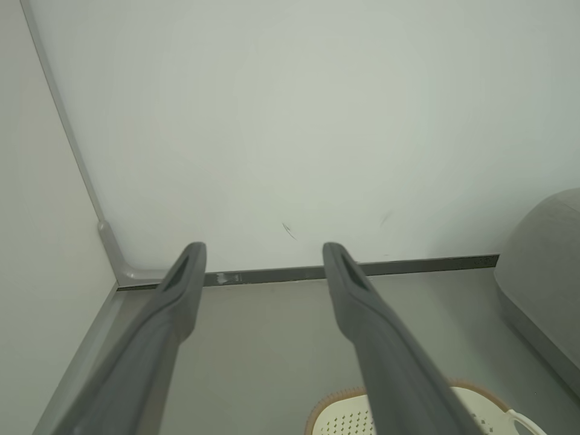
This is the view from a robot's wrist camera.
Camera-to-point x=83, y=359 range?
62.9 cm
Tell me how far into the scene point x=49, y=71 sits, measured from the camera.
60.3 cm
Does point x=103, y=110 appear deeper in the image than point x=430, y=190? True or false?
false
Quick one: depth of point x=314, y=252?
87.8 cm
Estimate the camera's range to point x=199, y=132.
69.6 cm
